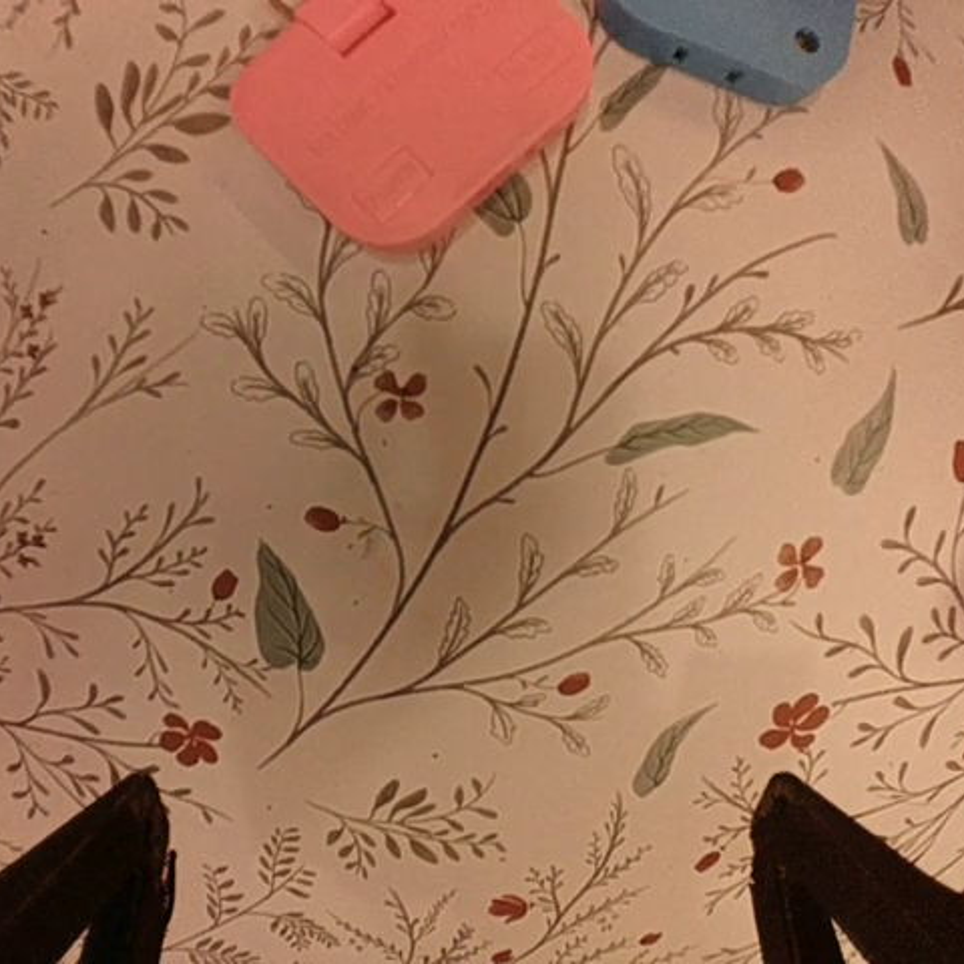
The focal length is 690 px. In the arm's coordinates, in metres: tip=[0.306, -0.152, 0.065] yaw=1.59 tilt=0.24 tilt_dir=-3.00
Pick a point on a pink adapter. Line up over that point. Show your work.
Pink adapter: at (410, 105)
Where the gripper would land: (468, 639)
Error right in the image ≈ -0.012 m
Error up in the image ≈ 0.115 m
Image right, in the arm's axes = (cos(yaw), sin(yaw)) = (cos(1.59), sin(1.59)) = (-0.019, 1.000)
Image up, in the arm's axes = (-sin(yaw), cos(yaw)) = (-1.000, -0.019)
Move = error right · image right + error up · image up = -0.012 · (-0.019, 1.000) + 0.115 · (-1.000, -0.019) = (-0.115, -0.014) m
Goal = tip + move = (0.306, -0.152) + (-0.115, -0.014) = (0.191, -0.166) m
Length of the move = √((-0.115)² + (-0.014)²) = 0.116 m
Lined up already (within 0.02 m)? 0.116 ≥ 0.02, so no
